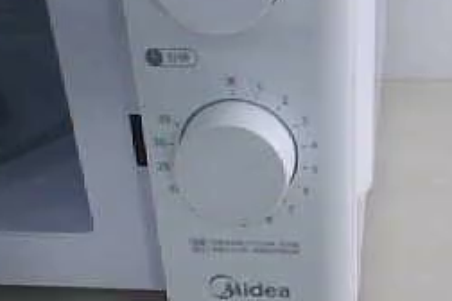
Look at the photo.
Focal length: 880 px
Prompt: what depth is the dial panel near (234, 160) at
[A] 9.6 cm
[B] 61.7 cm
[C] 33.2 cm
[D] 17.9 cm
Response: C

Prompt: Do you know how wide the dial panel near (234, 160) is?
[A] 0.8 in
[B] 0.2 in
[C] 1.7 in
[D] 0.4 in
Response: C

